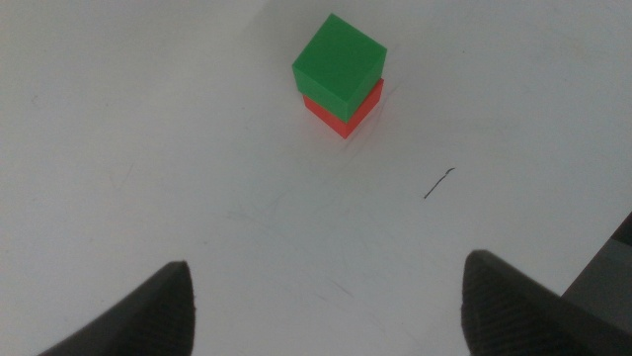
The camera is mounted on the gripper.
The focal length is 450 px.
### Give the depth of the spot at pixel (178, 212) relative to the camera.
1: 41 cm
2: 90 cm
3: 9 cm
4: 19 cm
1

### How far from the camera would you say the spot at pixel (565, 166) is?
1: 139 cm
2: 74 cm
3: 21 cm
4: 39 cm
4

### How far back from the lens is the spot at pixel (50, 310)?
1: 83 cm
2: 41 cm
2

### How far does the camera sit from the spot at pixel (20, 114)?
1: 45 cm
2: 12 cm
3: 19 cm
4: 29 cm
1

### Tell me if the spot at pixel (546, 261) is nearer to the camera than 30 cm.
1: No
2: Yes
1

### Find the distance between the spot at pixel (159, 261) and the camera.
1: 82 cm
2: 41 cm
2

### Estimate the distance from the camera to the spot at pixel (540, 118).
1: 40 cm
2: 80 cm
1

